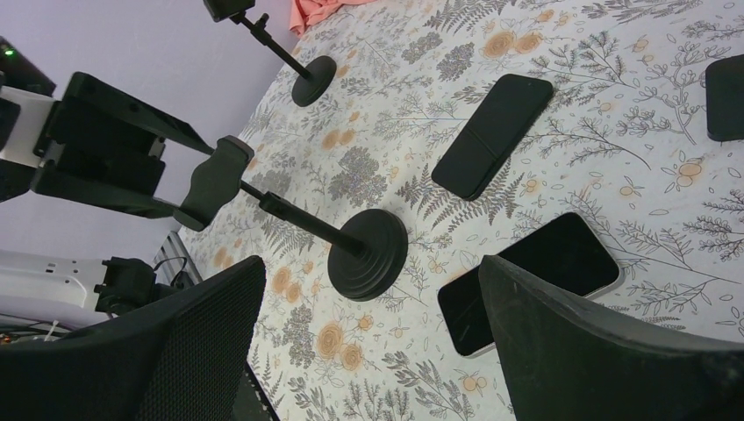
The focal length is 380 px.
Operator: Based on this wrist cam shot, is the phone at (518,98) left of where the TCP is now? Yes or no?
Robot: no
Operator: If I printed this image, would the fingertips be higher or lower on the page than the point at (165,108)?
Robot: The fingertips are lower in the image.
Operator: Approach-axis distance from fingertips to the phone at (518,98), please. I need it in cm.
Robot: The phone at (518,98) is 26.8 cm ahead.
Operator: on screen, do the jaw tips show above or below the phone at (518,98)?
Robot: In the frame, the jaw tips are below the phone at (518,98).
